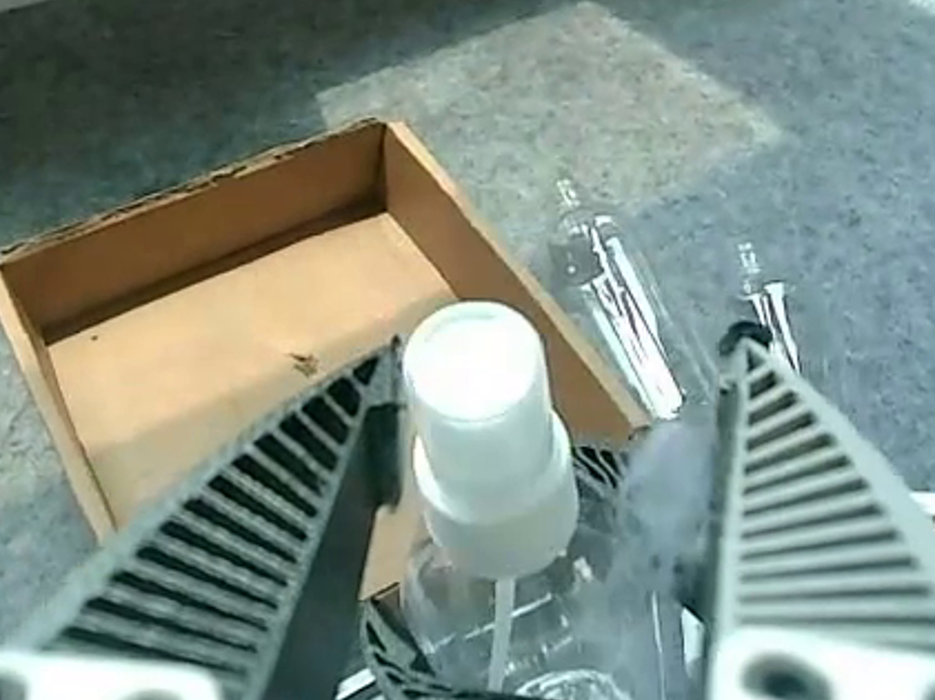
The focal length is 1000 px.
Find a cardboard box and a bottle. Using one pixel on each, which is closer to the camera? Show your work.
Cardboard box: pixel (165, 316), depth ≈ 35.9 cm
Bottle: pixel (507, 610), depth ≈ 15.3 cm
Comparison: 15.3 < 35.9
Closer to the camera: bottle
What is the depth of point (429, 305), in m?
0.371
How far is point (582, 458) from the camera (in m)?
0.185
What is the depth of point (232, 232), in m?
0.374
